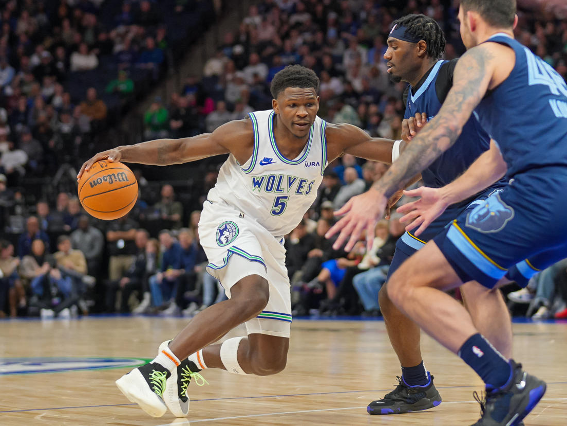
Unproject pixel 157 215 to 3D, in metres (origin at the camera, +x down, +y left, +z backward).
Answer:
(0.04, 2.40, -15.84)

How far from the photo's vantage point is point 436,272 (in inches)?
130

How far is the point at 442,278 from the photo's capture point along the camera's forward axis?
130 inches

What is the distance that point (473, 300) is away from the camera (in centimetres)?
389

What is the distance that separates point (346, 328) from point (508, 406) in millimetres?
7612

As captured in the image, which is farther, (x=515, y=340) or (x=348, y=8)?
(x=348, y=8)

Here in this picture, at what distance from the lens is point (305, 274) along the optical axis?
1327 cm

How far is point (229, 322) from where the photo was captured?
13.9 ft

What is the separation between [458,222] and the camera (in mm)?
3356

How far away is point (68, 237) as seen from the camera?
50.2 ft

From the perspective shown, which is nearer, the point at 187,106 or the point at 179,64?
the point at 187,106

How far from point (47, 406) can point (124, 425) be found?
0.77 metres

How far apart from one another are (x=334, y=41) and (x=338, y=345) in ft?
35.0

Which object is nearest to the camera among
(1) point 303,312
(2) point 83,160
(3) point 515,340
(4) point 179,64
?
(3) point 515,340

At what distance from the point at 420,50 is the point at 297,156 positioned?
91 centimetres

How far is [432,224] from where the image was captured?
4474 mm

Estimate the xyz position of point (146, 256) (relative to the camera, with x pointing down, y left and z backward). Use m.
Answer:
(0.80, 2.50, -15.17)

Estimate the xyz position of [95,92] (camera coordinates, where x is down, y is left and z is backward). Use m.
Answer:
(-2.90, 4.55, -20.06)

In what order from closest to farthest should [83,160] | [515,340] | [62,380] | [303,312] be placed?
[62,380], [515,340], [303,312], [83,160]

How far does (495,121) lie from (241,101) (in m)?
13.8

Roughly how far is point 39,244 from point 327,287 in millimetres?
5325

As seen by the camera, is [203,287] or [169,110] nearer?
[203,287]

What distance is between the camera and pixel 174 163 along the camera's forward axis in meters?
4.81
